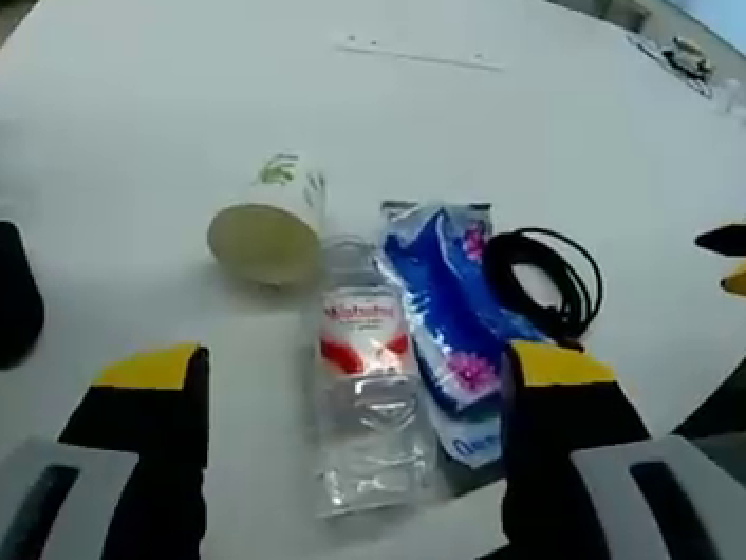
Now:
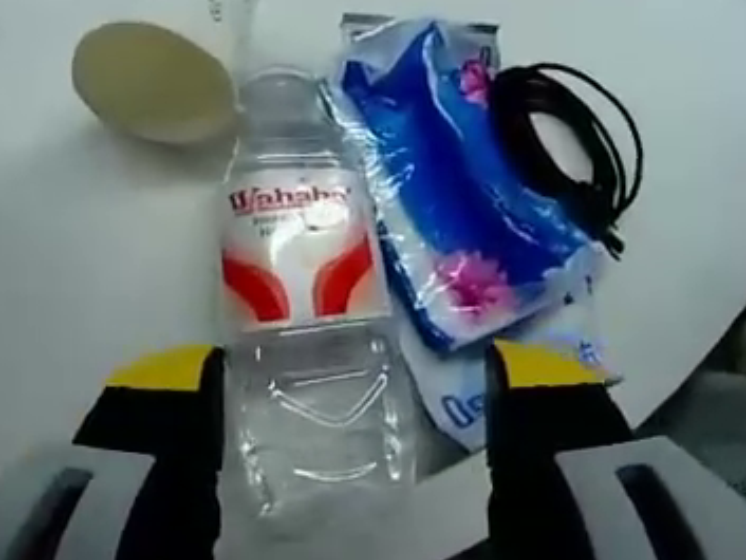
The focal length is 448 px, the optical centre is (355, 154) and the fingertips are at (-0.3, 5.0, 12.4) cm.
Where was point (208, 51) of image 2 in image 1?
[310, 226]
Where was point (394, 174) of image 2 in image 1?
[419, 304]
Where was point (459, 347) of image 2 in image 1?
[463, 408]
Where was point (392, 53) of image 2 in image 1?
[415, 228]
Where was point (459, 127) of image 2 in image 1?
[461, 276]
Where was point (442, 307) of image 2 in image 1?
[451, 384]
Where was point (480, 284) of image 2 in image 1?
[476, 371]
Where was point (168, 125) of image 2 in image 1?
[269, 271]
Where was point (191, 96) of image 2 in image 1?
[290, 253]
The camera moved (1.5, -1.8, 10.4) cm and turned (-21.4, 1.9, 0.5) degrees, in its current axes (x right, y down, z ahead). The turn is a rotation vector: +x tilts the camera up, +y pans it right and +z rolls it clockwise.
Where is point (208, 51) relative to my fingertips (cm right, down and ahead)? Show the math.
Same point in image 1: (310, 226)
Lens distortion: too large to triangulate
Estimated depth: about 14.0 cm
Right of the camera: about -4.9 cm
Down from the camera: about -3.4 cm
Offset = (right, down, depth) - fingertips = (-4.9, -3.4, 14.0) - (-0.3, 5.0, 12.4) = (-4.6, -8.4, 1.6) cm
Between the fingers? no
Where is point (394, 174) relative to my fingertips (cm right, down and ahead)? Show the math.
Same point in image 1: (419, 304)
Lens distortion: too large to triangulate
Estimated depth: about 18.4 cm
Right of the camera = (x - centre x) * depth / focal length = (394 - 355) * 18.4 / 448 = 1.6 cm
Down from the camera = (y - centre y) * depth / focal length = (174 - 154) * 18.4 / 448 = 0.8 cm
Offset = (right, down, depth) - fingertips = (1.6, 0.8, 18.4) - (-0.3, 5.0, 12.4) = (1.9, -4.2, 6.0) cm
Between the fingers? no
